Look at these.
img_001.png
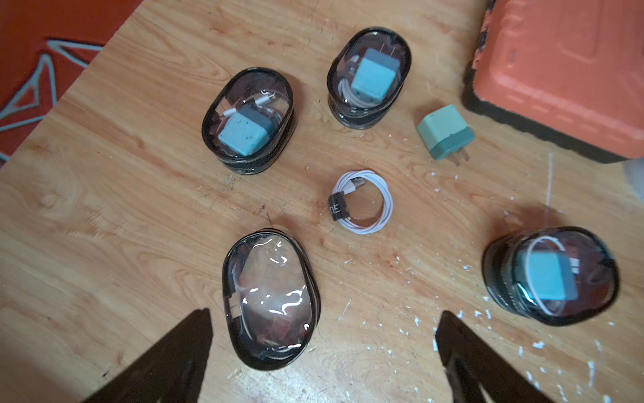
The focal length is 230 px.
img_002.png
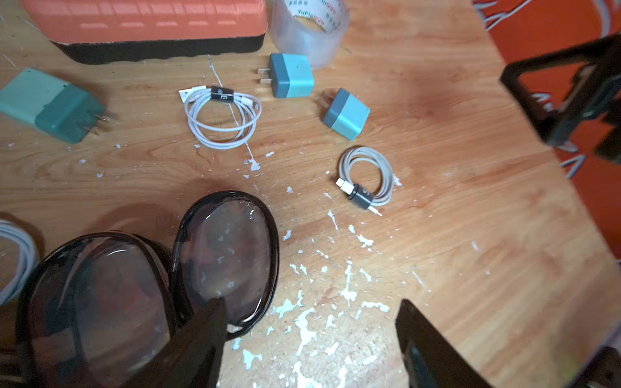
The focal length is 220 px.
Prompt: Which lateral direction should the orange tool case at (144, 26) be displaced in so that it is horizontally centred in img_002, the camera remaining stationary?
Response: right

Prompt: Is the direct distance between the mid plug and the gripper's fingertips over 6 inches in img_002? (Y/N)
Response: Y

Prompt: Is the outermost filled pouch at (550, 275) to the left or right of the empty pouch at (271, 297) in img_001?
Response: right

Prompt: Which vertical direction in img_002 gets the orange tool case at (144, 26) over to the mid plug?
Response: down

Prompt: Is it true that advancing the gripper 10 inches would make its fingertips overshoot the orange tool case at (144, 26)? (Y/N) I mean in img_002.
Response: Y

